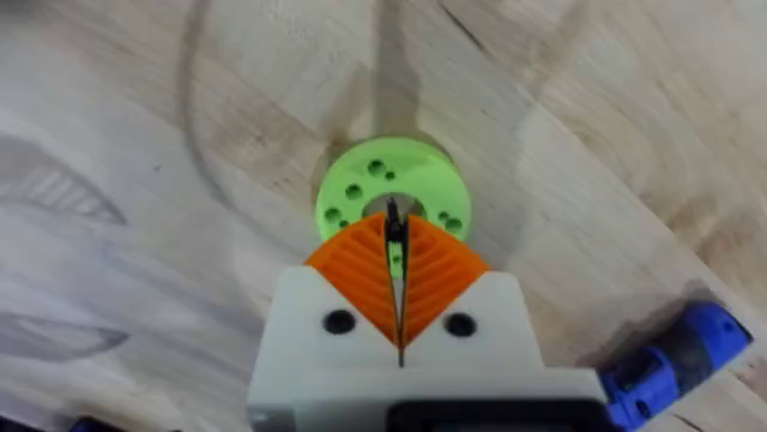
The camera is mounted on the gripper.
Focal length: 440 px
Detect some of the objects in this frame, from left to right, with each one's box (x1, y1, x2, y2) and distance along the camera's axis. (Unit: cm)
lime green plastic disc: [315, 137, 471, 240], 23.4 cm
blue and black tool: [600, 302, 753, 431], 31.4 cm

